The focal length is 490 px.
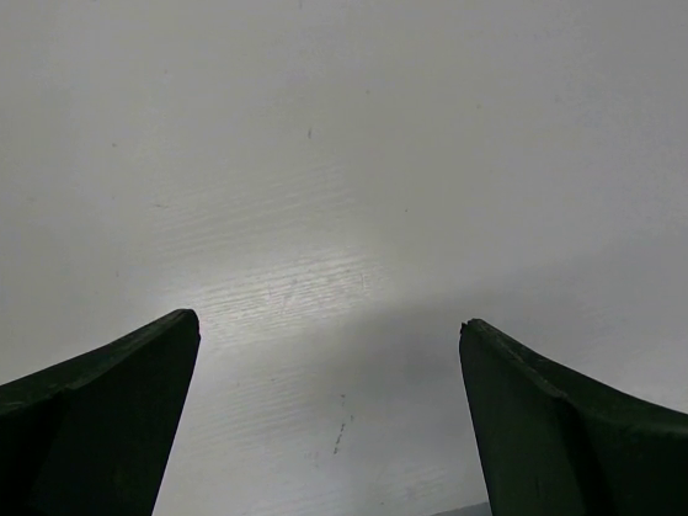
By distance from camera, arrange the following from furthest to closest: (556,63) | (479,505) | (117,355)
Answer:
1. (556,63)
2. (479,505)
3. (117,355)

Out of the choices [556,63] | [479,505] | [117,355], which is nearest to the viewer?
[117,355]

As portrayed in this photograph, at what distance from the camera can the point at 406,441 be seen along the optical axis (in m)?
0.32

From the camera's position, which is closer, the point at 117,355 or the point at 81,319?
the point at 117,355

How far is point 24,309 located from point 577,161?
15.66 inches

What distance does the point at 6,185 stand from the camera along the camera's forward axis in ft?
1.13

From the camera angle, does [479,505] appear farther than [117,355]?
Yes

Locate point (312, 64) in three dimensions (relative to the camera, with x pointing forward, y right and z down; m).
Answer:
(0.347, -0.023, -0.137)

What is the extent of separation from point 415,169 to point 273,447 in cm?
21.1

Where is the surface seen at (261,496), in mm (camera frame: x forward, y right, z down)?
(314, -55, 158)

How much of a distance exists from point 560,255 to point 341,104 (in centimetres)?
18.3

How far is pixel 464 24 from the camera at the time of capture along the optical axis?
1.136ft

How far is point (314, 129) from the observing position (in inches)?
13.44

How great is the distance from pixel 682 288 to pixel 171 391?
33.4 centimetres

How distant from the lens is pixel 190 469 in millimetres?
318

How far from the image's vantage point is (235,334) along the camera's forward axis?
1.073ft

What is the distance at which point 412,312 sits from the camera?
1.065 feet

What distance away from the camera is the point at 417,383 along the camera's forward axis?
0.32 metres

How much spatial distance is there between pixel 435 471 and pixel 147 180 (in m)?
0.28

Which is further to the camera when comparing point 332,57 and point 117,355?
point 332,57

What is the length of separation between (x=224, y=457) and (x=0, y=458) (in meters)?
0.28

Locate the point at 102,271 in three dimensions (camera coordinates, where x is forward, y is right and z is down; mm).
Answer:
(335, -168, 9)

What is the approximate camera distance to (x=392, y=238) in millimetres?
331
